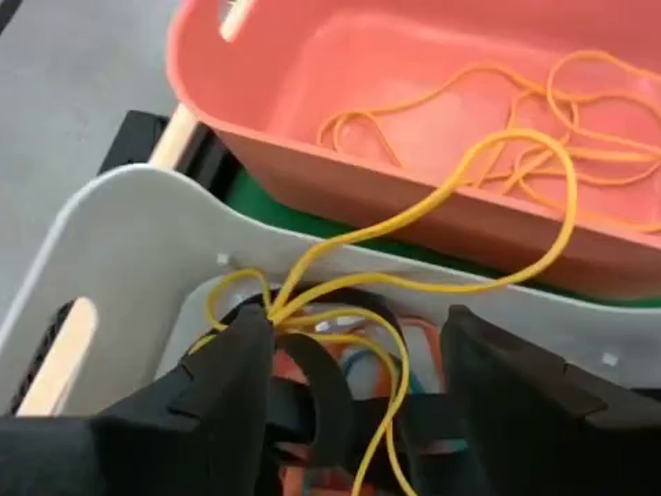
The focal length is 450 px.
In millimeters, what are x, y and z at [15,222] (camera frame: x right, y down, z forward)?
(-852, -69, 1165)

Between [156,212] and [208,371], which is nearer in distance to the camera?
[208,371]

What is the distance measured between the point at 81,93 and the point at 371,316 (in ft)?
4.723

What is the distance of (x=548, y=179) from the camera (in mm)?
199

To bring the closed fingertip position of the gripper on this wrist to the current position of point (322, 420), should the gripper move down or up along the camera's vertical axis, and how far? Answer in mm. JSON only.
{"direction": "down", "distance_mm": 31}

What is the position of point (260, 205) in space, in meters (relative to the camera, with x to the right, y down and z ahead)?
(-0.031, -0.019, 0.196)

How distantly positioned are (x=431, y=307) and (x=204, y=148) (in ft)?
0.401

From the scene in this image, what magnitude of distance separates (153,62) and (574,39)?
1347 millimetres

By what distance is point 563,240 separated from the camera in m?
0.112

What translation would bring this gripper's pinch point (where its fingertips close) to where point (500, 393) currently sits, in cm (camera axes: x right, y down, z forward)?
(2.3, 0.5, -3.3)

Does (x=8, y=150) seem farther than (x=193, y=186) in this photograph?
Yes

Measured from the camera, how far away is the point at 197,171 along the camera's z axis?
196 millimetres

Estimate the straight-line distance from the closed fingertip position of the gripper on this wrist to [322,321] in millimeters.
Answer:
47

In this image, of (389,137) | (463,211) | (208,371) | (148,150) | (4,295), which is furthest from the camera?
(4,295)

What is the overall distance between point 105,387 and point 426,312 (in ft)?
0.373

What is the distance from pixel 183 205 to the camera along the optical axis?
138mm

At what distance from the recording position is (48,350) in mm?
130

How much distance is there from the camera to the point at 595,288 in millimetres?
155

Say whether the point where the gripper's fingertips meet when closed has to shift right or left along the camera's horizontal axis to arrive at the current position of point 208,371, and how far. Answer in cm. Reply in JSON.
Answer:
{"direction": "left", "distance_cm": 2.5}

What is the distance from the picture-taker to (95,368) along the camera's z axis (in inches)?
5.53

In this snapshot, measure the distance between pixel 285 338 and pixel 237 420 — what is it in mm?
74

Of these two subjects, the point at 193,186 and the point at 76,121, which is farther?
the point at 76,121

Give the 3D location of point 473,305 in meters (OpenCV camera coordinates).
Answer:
(0.045, 0.018, 0.142)

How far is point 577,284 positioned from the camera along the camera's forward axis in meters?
0.158

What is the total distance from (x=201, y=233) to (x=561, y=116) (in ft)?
0.538

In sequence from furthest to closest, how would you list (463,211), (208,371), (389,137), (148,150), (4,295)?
1. (4,295)
2. (148,150)
3. (389,137)
4. (463,211)
5. (208,371)

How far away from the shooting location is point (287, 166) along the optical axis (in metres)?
0.138
